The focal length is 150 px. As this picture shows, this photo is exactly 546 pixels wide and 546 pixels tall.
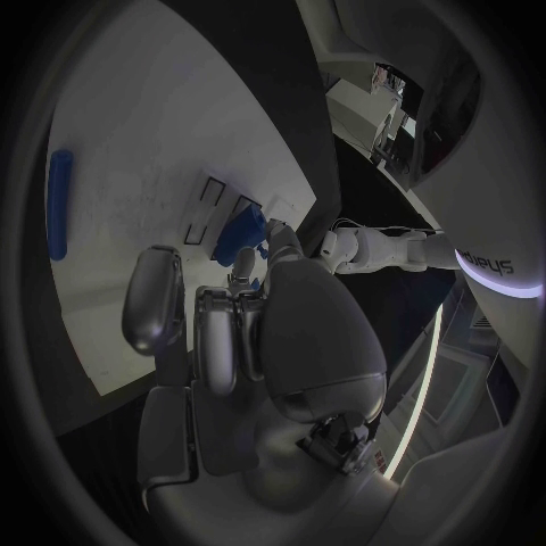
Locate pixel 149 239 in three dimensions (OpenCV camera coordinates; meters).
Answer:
(-0.104, -0.023, 0.108)

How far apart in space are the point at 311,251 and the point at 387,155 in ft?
3.953

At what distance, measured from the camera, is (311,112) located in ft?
0.499

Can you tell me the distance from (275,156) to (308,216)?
0.225 m

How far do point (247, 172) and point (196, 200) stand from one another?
59 millimetres

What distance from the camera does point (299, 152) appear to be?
0.625 ft

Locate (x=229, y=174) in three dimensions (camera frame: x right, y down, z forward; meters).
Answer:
(-0.039, -0.076, 0.135)

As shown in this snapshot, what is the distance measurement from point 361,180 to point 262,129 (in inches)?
51.43

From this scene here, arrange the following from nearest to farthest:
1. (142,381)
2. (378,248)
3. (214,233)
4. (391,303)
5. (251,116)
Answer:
(251,116), (214,233), (142,381), (378,248), (391,303)

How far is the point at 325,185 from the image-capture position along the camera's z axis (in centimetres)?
33.2

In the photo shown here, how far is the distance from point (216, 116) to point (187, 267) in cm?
13.2

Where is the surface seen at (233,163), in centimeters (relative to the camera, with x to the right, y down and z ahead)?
(-3.4, -8.3, 13.0)

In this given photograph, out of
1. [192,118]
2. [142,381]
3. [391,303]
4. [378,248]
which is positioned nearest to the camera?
[192,118]

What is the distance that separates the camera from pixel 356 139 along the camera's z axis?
1049 mm

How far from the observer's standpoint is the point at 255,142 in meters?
0.132

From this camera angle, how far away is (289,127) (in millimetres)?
149

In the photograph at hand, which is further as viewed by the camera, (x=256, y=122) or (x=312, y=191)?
(x=312, y=191)

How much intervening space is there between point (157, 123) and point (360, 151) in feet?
5.221

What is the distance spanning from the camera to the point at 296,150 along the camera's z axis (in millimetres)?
183

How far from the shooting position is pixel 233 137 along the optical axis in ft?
0.368

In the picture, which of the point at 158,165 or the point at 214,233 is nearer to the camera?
the point at 158,165

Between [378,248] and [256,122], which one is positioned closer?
[256,122]

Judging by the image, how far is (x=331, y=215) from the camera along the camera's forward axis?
1.762ft
